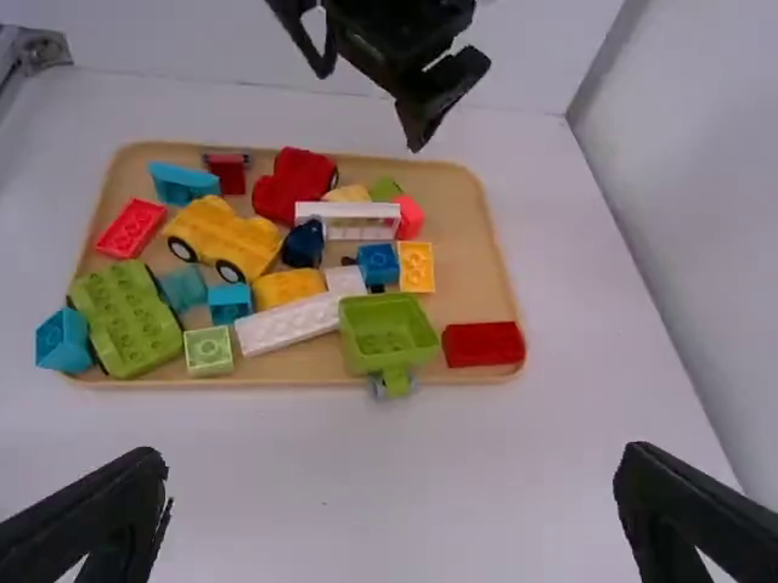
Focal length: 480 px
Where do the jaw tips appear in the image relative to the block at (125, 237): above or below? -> below
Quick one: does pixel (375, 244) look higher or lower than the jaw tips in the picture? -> higher
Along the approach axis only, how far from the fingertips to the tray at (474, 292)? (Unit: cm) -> 34 cm
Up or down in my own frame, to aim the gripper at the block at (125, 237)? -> down
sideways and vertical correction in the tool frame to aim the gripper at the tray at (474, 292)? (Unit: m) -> 0.08 m to the right; 0.12 m down
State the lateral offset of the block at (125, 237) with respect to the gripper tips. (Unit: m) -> 0.23 m to the left
